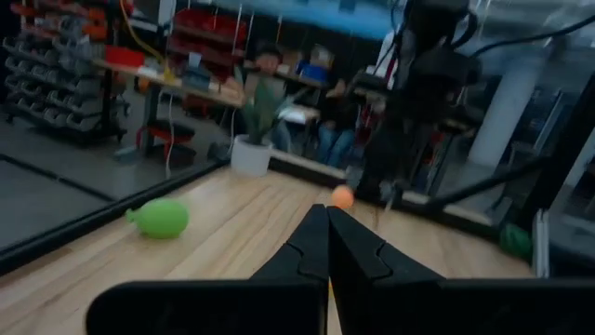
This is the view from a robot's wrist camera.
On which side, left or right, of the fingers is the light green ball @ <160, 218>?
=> Hmm, left.
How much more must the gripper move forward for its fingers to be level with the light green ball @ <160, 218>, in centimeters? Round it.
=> 27 centimetres more.
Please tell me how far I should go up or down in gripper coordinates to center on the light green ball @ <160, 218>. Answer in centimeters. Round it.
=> You'd move 15 centimetres down.
